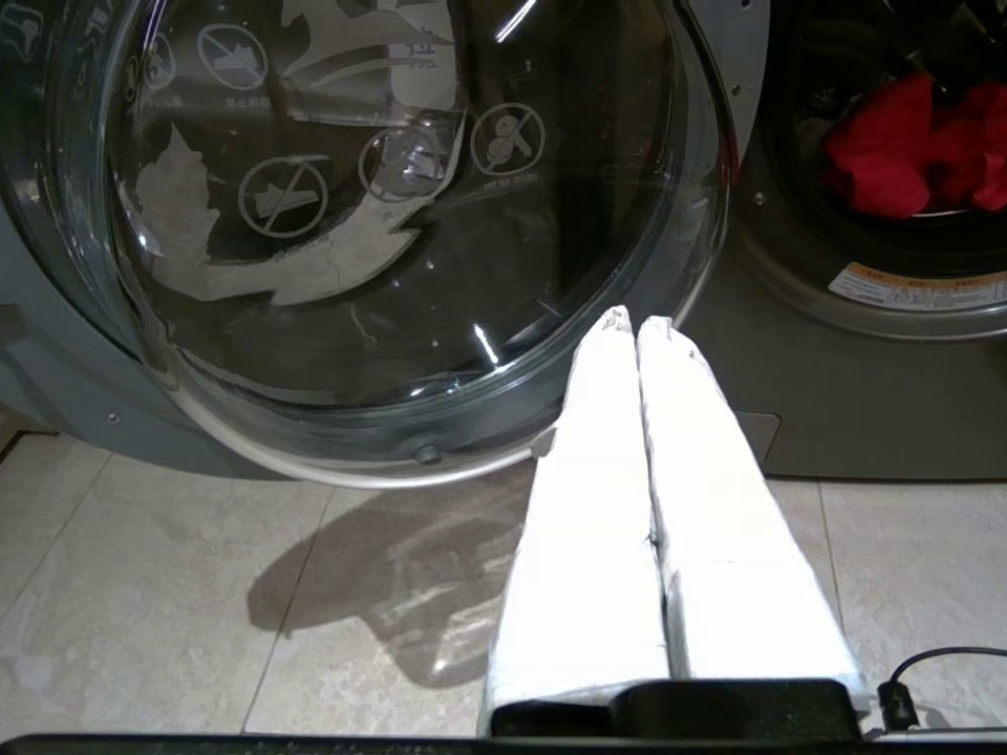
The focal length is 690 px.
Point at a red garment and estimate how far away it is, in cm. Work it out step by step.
Location: (914, 155)
Edge pixels: (923, 74), (933, 202)
Size in pixels = sqrt((933 - 923)^2 + (202 - 74)^2) = 128 px
True size ≈ 13.8 cm
Distance = focal length * true size / size in pixels = 690 * 13.8 / 128 = 74.4 cm
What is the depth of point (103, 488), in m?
0.99
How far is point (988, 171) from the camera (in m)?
0.73
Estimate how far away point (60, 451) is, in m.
1.03
